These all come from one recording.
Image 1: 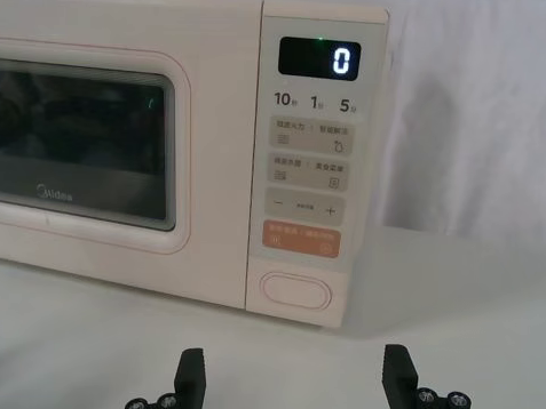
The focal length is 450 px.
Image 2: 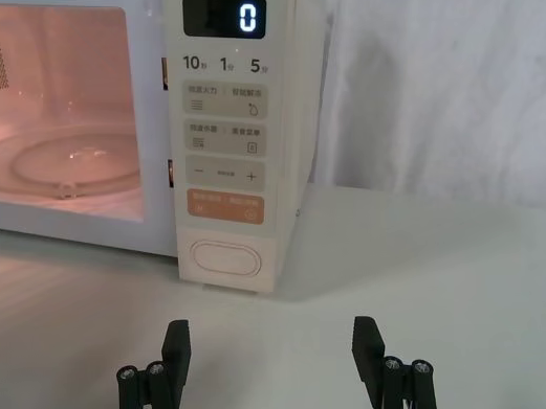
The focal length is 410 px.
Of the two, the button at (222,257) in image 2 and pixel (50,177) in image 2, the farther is pixel (50,177) in image 2.
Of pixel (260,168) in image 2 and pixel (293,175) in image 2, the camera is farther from pixel (293,175) in image 2.
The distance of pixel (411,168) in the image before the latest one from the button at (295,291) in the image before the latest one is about 36 cm.
